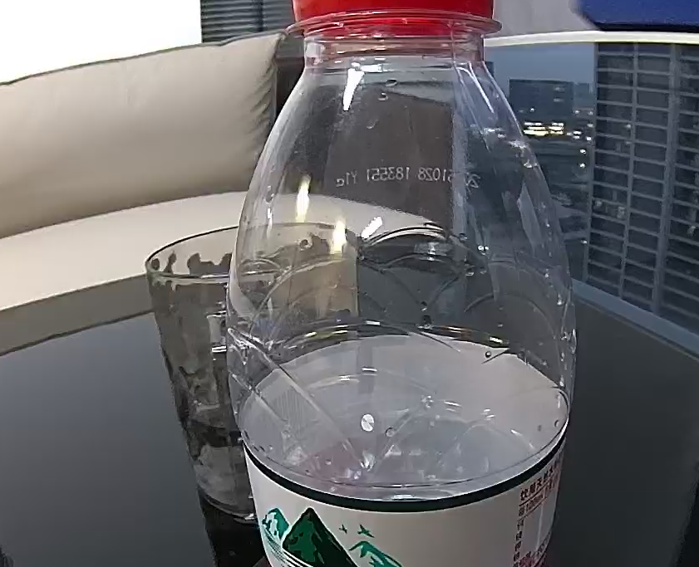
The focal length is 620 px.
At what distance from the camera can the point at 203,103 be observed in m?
1.278

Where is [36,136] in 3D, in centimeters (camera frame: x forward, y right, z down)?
(115.0, -64.0, -33.3)

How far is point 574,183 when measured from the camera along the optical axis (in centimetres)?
154.0

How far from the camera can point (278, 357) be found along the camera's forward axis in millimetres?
91

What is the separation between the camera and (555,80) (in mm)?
1495

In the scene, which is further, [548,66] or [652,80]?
[548,66]

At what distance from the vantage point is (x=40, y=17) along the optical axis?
137.5cm

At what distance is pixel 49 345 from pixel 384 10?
459mm

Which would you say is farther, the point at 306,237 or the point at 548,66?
the point at 548,66

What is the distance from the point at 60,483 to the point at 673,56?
1.315 m

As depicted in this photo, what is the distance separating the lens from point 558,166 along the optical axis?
157.7 centimetres

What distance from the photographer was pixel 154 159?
1263 millimetres

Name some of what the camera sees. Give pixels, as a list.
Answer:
- black glass table (26, 439)
- clear water bottle (400, 306)
- clear drinking glass (188, 373)

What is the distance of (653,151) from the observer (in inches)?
49.46

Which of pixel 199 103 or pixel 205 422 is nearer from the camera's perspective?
pixel 205 422

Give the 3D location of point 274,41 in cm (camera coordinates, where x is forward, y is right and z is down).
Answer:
(135.4, -17.7, -56.6)

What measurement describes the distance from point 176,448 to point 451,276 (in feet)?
0.804

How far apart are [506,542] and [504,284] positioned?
0.041 meters
